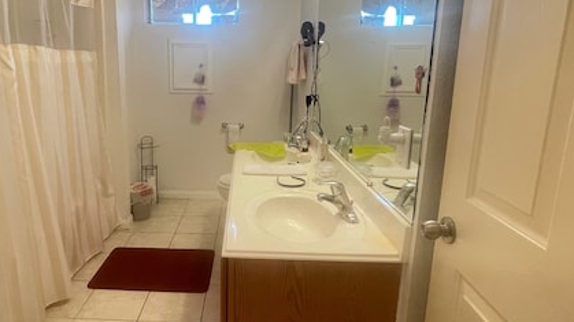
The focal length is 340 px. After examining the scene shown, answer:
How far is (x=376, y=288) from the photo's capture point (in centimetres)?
117

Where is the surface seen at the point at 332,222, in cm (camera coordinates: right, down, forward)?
(17, 25, 148)

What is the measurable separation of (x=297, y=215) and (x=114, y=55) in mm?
1863

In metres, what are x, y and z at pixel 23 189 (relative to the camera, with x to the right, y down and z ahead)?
(-1.27, 0.14, 1.50)

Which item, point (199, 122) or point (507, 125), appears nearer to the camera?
point (507, 125)

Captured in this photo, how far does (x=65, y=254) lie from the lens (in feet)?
6.17

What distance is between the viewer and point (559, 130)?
2.13 ft

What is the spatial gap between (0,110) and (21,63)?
0.86 ft

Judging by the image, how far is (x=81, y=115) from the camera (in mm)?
1998

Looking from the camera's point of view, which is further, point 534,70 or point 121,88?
point 121,88

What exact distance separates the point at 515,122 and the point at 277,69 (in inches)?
100

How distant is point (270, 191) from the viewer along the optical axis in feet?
5.41

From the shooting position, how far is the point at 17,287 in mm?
1495

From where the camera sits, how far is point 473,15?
2.75 ft

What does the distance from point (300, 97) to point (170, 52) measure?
125 centimetres

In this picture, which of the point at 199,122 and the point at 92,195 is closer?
the point at 92,195

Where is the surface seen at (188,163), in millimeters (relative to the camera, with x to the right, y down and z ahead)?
(-985, 23, 3280)

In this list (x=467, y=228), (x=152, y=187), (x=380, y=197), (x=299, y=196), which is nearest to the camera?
(x=467, y=228)

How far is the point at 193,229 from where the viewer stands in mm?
2837

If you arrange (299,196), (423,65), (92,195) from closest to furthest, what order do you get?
(423,65)
(299,196)
(92,195)

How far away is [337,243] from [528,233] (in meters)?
0.57

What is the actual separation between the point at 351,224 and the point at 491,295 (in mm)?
576

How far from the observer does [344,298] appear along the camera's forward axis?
117 cm
